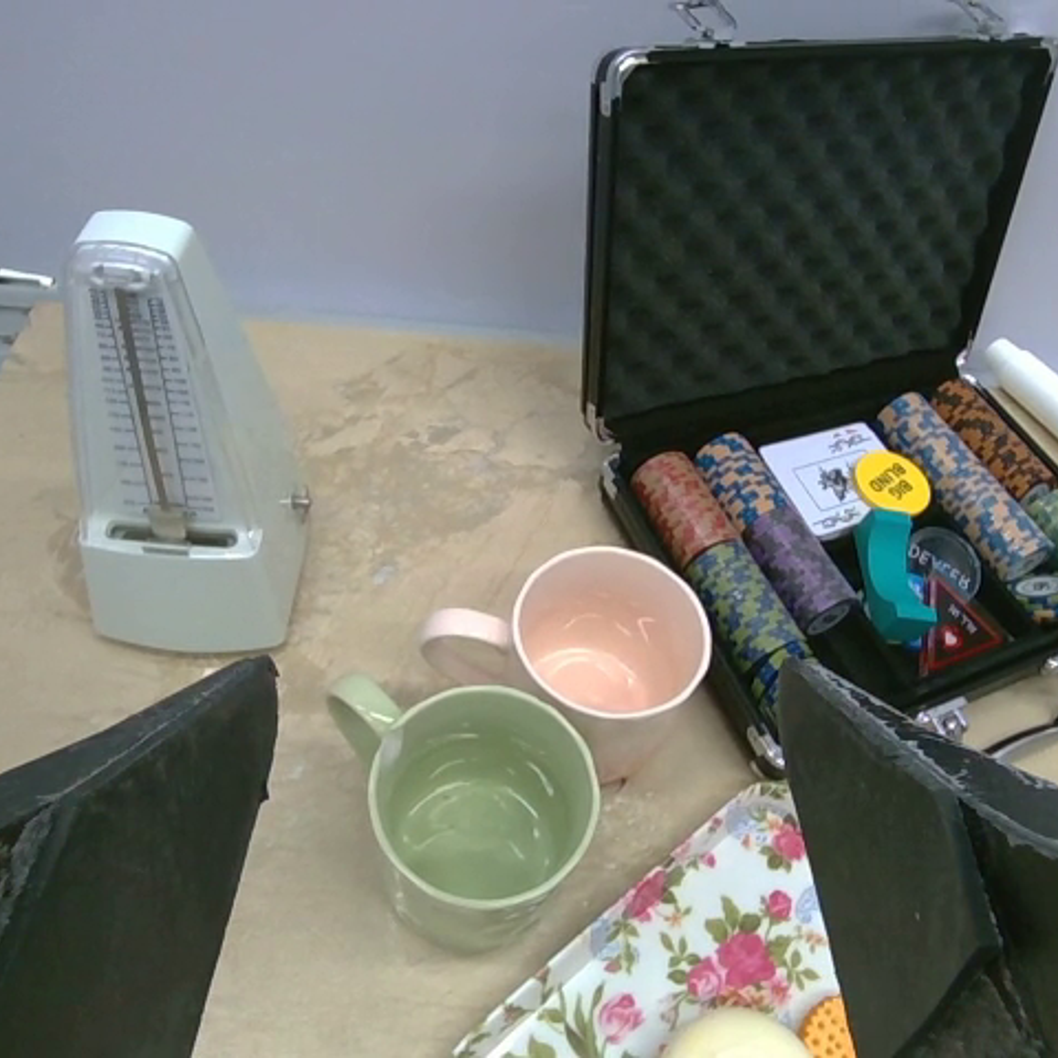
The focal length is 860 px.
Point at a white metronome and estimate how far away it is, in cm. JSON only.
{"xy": [192, 523], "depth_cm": 38.9}
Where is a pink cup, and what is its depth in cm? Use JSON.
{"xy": [605, 638], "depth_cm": 44.3}
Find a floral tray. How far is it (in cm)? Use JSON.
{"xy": [717, 926], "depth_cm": 38.8}
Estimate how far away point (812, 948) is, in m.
0.388
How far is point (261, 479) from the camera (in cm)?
39.9
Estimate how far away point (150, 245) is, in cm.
31.2
